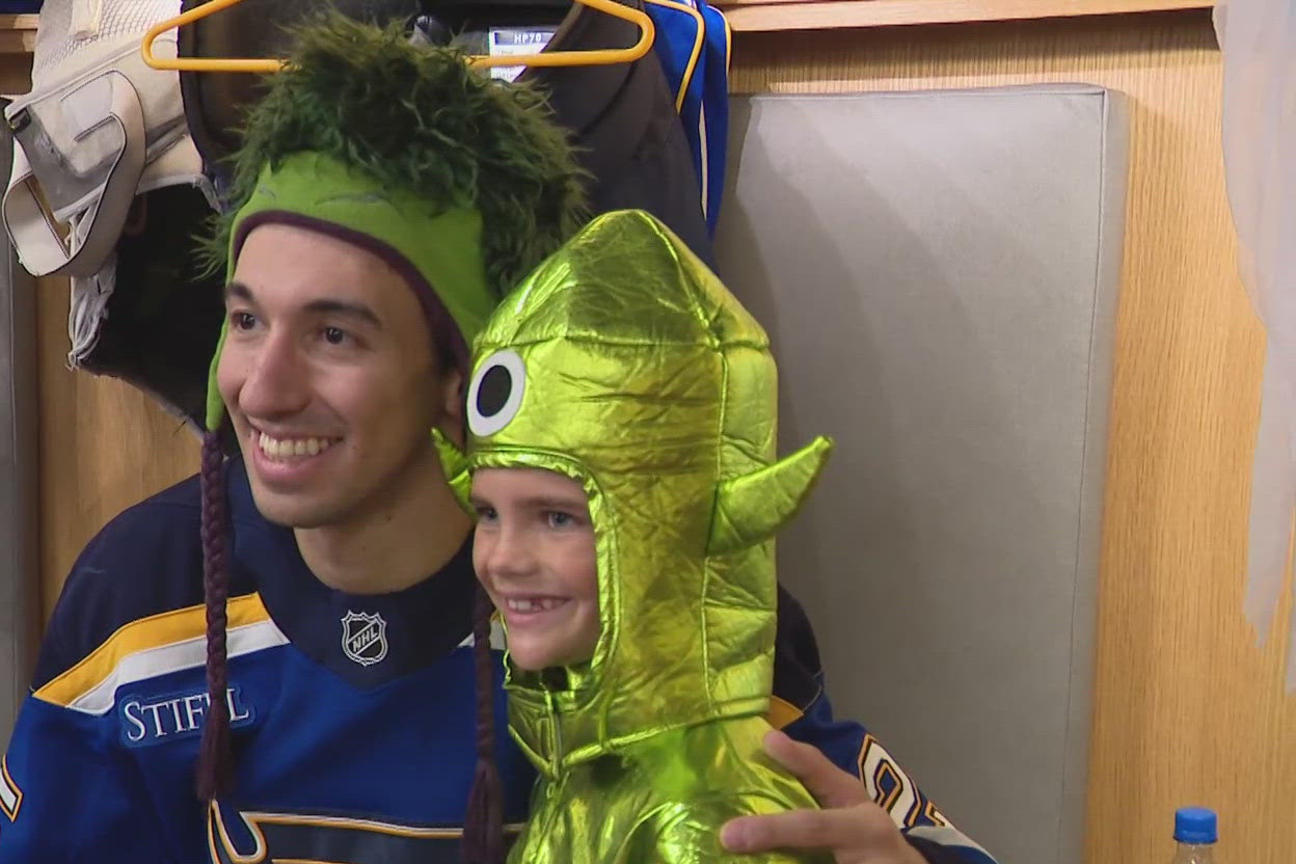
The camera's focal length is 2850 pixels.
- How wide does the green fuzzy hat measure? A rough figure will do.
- around 1 foot
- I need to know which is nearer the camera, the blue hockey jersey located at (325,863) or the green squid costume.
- the green squid costume
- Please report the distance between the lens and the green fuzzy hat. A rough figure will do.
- around 6 feet
